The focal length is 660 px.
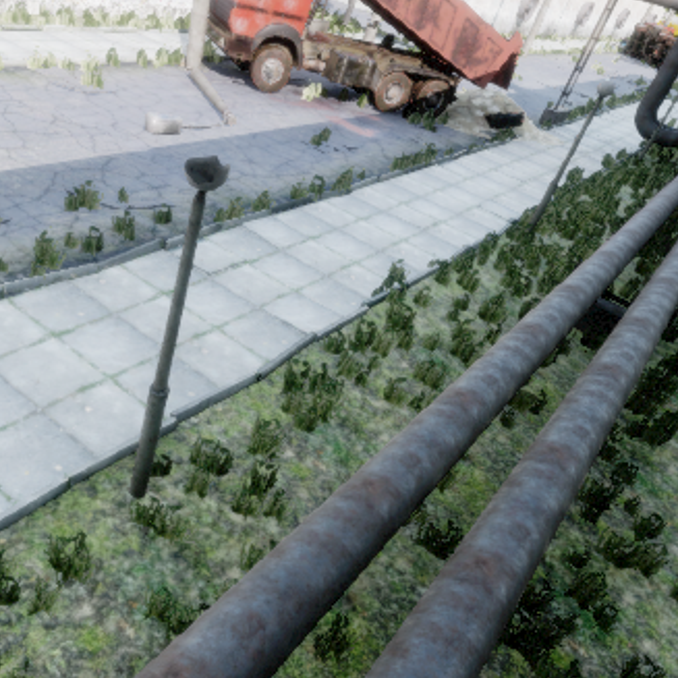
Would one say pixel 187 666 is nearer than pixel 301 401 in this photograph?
Yes

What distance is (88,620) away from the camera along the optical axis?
4956 mm

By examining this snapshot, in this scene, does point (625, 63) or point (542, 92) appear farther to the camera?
point (625, 63)

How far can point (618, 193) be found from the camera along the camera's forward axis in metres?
22.7

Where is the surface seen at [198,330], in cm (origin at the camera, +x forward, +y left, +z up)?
(893, 197, 10)

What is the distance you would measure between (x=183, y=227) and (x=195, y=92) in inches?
359

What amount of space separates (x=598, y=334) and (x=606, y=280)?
929mm

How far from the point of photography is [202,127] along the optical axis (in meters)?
15.9

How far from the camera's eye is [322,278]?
1145 centimetres

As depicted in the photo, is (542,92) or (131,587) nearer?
(131,587)

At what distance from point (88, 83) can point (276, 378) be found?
1194 cm

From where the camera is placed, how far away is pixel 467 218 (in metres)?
16.4

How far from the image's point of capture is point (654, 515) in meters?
8.28

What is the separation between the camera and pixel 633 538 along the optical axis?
8301 millimetres

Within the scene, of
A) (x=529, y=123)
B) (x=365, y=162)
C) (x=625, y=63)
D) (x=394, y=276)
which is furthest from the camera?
(x=625, y=63)

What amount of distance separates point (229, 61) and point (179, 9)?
563 centimetres

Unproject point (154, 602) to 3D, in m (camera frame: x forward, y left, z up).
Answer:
(5.18, 1.53, -2.18)

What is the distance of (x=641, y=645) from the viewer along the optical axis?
6902mm

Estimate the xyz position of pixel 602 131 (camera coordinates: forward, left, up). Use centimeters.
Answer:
(3175, -1096, 882)

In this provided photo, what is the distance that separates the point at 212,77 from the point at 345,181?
840 cm

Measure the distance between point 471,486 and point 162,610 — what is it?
165 inches

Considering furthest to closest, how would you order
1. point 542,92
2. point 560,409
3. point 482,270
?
point 542,92 → point 482,270 → point 560,409

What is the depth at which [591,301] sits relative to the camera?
36.2 ft
